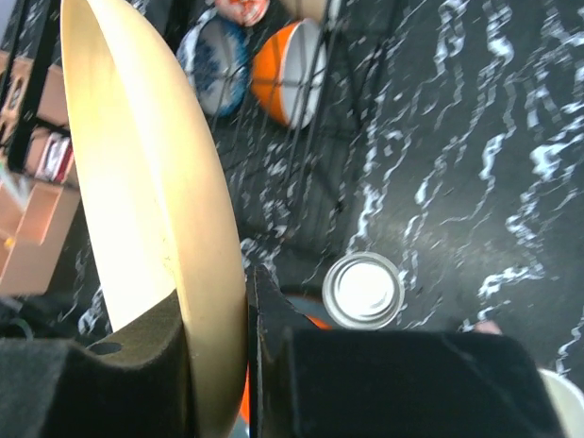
[INFO] depth at the spot at (533, 333): 17.9 in
[INFO] spatial distance the spot at (323, 29) to the spot at (475, 254): 11.7 in
[INFO] the spot at (475, 254) vs the spot at (71, 312) closest: the spot at (475, 254)
[INFO] the spot at (538, 184) camera range: 18.5 in
[INFO] Distance (the spot at (533, 333), the spot at (251, 200)): 13.8 in
[INFO] the spot at (251, 200) depth from viewpoint: 21.3 in
[INFO] the spot at (462, 287) depth: 18.6 in
